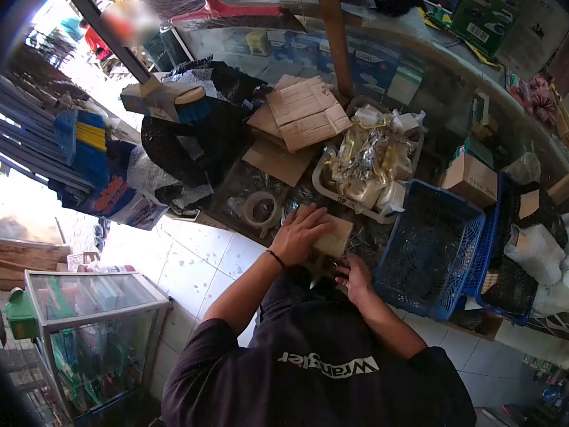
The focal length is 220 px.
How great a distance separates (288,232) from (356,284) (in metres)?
0.175

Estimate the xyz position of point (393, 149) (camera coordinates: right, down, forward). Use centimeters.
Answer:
(27.1, -16.3, 48.5)

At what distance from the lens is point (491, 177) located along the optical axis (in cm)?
35.1

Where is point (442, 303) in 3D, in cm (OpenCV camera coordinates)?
(40.7, 23.4, 42.3)

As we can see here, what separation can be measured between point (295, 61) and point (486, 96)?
612 millimetres

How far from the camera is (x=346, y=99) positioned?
545 millimetres

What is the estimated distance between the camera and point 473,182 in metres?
0.352

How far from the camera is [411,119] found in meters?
0.478

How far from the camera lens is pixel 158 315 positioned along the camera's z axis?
1.232m

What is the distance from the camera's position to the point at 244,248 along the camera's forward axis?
1.373 m

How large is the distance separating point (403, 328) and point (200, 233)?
4.560ft

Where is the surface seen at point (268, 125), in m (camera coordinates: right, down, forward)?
(-0.045, -0.225, 0.531)

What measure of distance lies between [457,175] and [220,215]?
0.638m

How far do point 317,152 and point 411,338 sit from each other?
50.9 centimetres

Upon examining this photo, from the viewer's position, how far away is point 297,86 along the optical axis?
53.2cm

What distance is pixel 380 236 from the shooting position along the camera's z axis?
1.793 feet

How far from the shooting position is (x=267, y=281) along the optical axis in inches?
15.59

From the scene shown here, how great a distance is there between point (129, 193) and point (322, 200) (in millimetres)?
606
